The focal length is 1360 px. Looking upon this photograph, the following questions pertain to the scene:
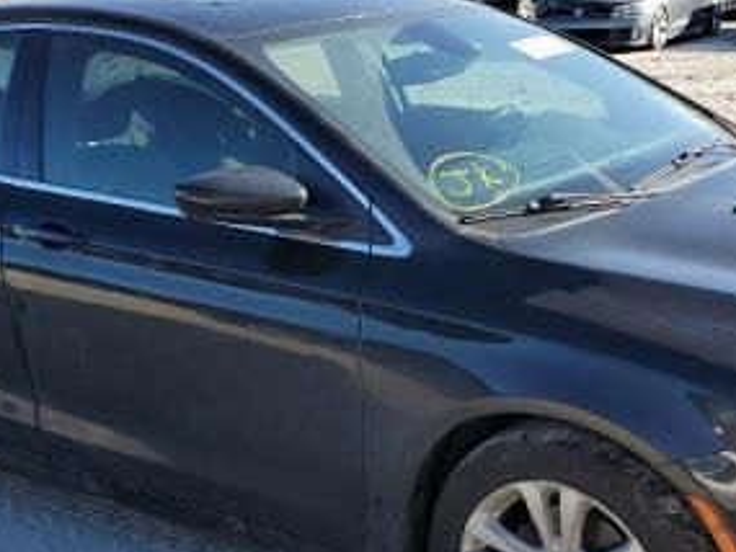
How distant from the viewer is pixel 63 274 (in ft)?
12.9

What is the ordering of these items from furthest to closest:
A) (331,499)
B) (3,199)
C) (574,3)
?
(574,3)
(3,199)
(331,499)

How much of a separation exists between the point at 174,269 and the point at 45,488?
4.41 ft

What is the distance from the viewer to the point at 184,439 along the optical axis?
3.73 metres

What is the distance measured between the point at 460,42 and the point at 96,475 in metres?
1.70

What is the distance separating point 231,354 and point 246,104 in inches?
26.2

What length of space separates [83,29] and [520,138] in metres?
1.32

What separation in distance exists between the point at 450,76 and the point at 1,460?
1.84 m

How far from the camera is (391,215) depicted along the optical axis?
132 inches

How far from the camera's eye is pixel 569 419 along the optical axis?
299 centimetres

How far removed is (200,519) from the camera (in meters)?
3.77

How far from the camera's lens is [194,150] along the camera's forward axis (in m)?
3.77

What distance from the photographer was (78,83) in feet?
13.4

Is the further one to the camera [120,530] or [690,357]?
[120,530]

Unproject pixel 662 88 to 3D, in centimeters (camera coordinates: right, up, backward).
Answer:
(100, 63, -463)

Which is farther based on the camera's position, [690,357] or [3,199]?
[3,199]

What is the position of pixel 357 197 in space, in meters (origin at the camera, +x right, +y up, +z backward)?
(-0.02, 0.19, -3.40)

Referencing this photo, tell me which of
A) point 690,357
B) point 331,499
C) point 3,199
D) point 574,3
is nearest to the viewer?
point 690,357

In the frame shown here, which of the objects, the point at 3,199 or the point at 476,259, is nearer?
the point at 476,259

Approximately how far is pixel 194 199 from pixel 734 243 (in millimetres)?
1339

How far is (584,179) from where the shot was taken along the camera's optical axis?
3.72 m

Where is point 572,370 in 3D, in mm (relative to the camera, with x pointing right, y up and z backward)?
(448, -207, -2973)

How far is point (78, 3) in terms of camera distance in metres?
4.23
